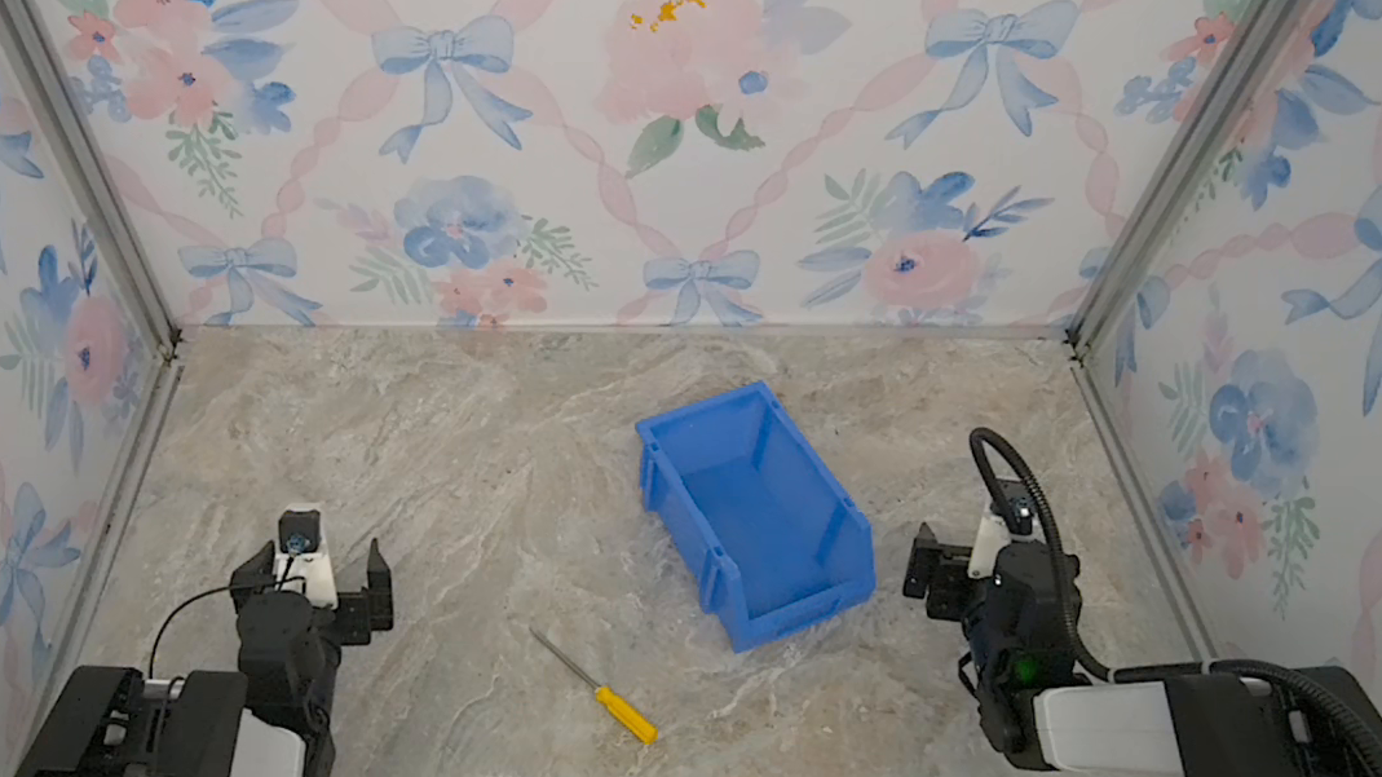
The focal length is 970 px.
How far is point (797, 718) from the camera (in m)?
0.914
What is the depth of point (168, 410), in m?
1.161
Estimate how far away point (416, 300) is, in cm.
122.8
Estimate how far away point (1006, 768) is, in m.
0.883
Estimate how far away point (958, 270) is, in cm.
118.7
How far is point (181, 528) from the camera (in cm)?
104.9
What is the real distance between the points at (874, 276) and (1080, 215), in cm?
23.5
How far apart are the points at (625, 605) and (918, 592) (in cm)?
28.5
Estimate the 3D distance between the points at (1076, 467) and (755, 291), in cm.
42.2
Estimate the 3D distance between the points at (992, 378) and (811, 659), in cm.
46.3
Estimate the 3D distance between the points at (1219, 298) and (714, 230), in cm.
54.1
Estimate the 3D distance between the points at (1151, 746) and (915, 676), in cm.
36.7
